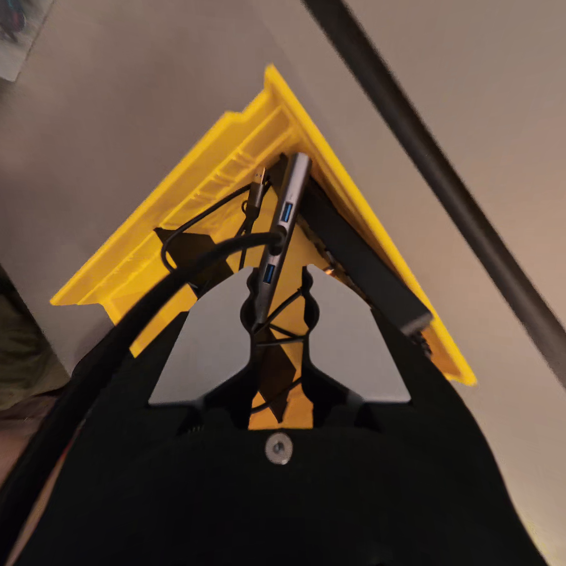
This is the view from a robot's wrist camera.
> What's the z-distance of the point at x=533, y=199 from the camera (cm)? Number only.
18.9
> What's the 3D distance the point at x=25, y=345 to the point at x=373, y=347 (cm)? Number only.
66.3
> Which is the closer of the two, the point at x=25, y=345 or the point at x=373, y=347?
point at x=373, y=347
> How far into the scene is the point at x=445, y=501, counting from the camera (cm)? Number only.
4.3
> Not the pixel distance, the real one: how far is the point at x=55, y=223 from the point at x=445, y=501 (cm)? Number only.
49.9
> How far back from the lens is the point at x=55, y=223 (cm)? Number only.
35.4
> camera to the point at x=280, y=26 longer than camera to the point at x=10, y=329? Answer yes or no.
No.
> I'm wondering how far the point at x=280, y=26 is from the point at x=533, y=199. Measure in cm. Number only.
26.6
